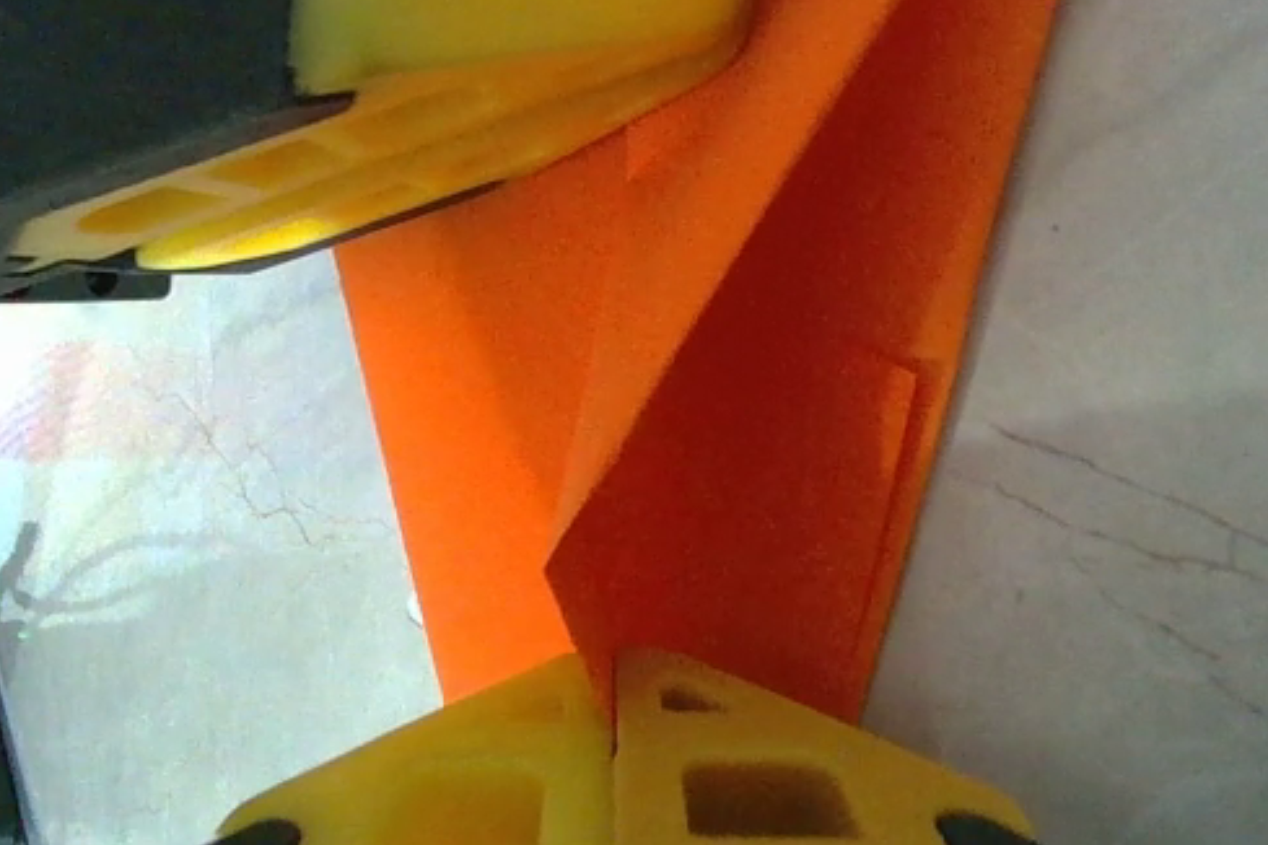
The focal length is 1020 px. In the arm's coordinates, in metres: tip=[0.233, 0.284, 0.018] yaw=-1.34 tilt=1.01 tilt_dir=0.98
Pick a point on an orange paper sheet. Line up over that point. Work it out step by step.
Orange paper sheet: pixel (665, 361)
Spot straight below the gripper: (692, 696)
Gap right in the picture ≈ 0.006 m (measured in the arm's xy plane; from this camera angle, the point appears left of the landing spot)
Gap up in the picture ≈ 0.033 m
Picture right, in the arm's axes = (cos(yaw), sin(yaw)) = (cos(-1.34), sin(-1.34)) = (0.229, -0.973)
Picture up, in the arm's axes = (-sin(yaw), cos(yaw)) = (0.973, 0.229)
Move = gap right × picture right + gap up × picture up = 0.006 × (0.229, -0.973) + 0.033 × (0.973, 0.229) = (0.033, 0.002) m
Goal = tip + move = (0.233, 0.284) + (0.033, 0.002) = (0.266, 0.286) m
Distance to move = √(0.033² + 0.002²) = 0.033 m
Already lined up (within 0.02 m)? 0.033 ≥ 0.02, so no
